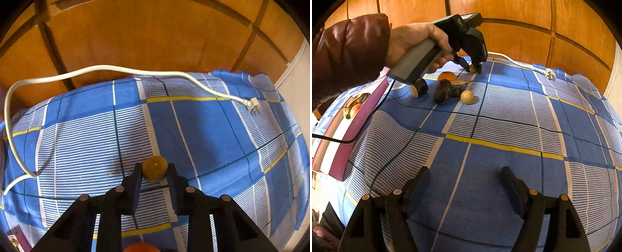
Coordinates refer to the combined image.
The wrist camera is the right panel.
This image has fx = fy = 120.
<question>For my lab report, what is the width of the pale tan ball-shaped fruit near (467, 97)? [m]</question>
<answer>0.023 m</answer>
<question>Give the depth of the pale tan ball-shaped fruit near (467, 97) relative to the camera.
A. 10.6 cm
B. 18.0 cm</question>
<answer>B</answer>
